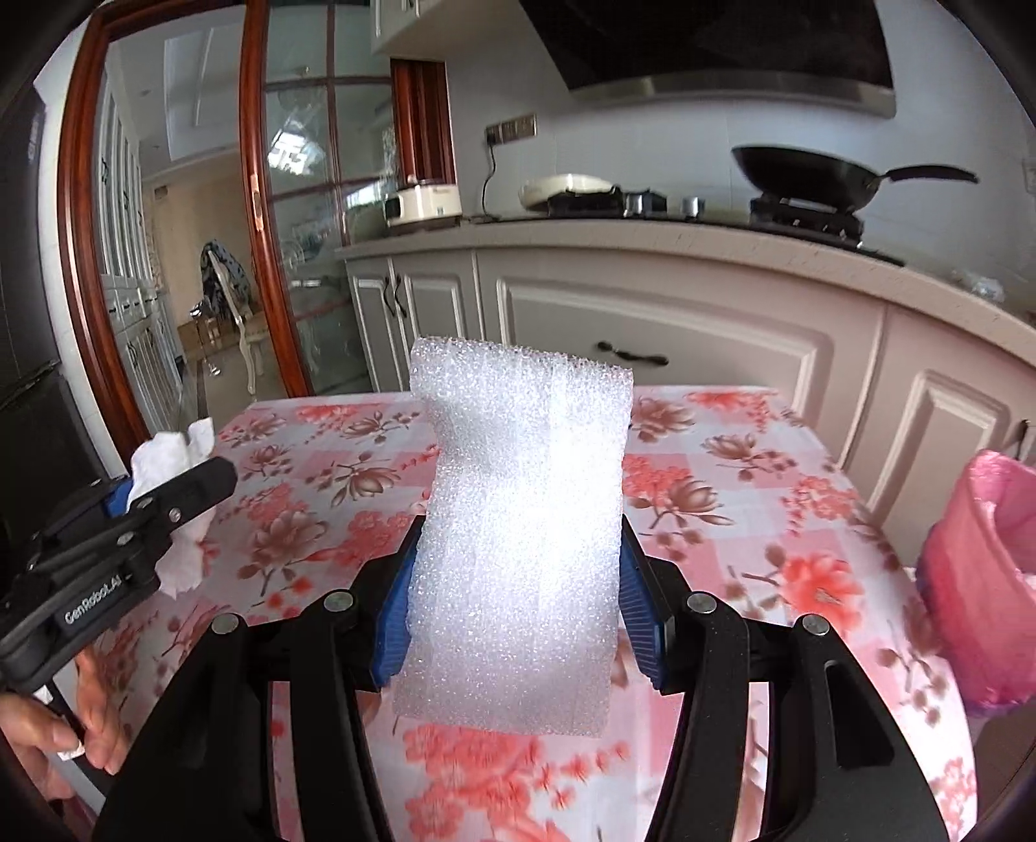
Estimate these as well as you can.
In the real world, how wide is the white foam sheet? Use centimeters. 4.9 centimeters
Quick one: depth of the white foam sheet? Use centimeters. 9.5 centimeters
